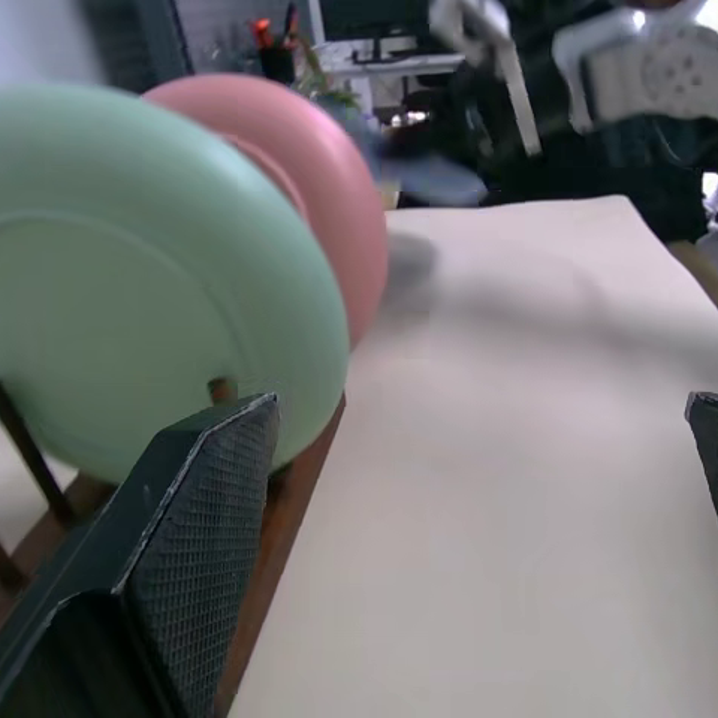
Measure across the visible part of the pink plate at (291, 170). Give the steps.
Actual span ≈ 14.4 cm
Edge pixels: (211, 74), (385, 282)
Apparent span = √((385 − 211)² + (282 − 74)²) = 271 px
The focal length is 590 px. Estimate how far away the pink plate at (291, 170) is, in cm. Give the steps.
Depth = focal length × actual span / apparent span = 590 × 14.4 / 271 = 31.4 cm
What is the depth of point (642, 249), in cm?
55.0
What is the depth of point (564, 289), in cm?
48.6
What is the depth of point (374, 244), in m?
0.319
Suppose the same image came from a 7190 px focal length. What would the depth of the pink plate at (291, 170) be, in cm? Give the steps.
Depth = focal length × actual span / apparent span = 7190 × 14.4 / 271 = 382.1 cm
